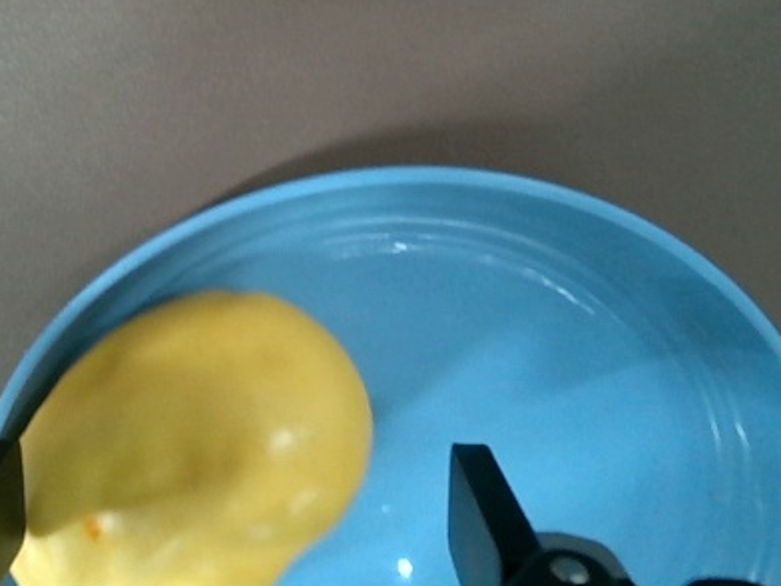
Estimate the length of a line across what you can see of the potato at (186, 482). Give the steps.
Real size ≈ 5.9 cm
Opposite edges: (71, 367), (279, 575)
Size in the image = √((279 − 71)² + (575 − 367)²) = 294 px
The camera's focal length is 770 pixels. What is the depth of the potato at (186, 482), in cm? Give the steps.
Distance = focal length × real size ÷ size in the image = 770 × 5.9 ÷ 294 = 15.5 cm
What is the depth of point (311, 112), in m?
0.173
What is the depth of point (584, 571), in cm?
10.4
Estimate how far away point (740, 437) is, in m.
0.180
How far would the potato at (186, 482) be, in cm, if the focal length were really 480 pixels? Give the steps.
Distance = focal length × real size ÷ size in the image = 480 × 5.9 ÷ 294 = 9.6 cm
